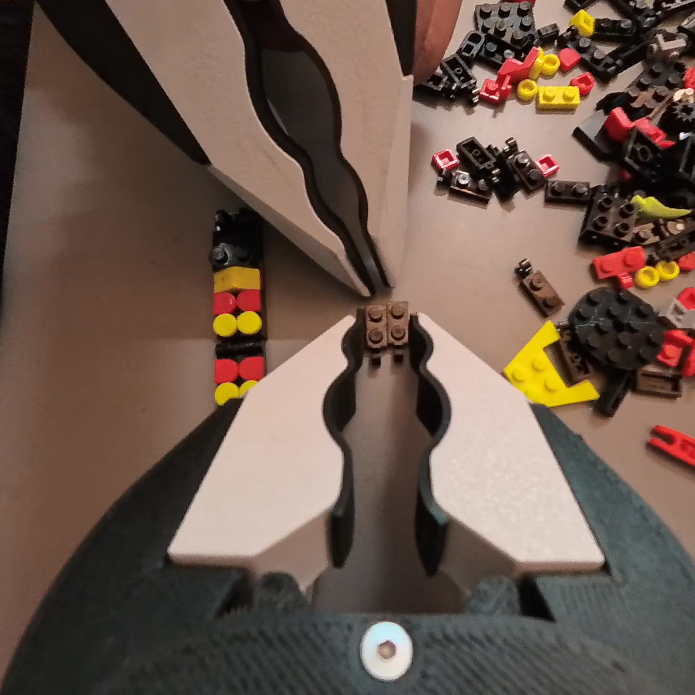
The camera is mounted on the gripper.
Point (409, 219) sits 17 cm from the camera.
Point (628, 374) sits 14 cm from the camera.
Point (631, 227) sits 15 cm from the camera.
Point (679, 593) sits 5 cm from the camera.
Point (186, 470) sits 8 cm from the camera.
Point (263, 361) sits 15 cm from the camera.
